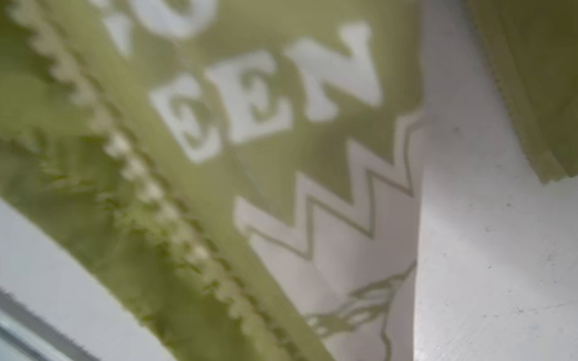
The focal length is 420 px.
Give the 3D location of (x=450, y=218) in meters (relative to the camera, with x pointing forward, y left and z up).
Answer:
(0.200, -0.079, -0.018)

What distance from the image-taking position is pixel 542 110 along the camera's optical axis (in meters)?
0.179

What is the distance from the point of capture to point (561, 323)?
187 millimetres

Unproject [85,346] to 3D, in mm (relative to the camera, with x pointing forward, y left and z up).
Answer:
(265, 130, -101)

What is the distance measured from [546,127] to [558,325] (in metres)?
0.089

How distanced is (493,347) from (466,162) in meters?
0.089

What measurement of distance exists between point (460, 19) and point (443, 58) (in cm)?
1.6

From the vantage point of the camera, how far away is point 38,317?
0.899 ft

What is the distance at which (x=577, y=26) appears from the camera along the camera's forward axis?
0.558ft

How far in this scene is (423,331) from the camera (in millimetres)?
206

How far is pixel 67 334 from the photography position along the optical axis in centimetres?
26.9

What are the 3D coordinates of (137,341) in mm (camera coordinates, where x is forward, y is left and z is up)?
(255, 93, -95)

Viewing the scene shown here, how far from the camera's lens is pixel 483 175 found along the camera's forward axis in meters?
0.196

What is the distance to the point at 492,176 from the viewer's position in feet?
0.638

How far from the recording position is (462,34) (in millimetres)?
197
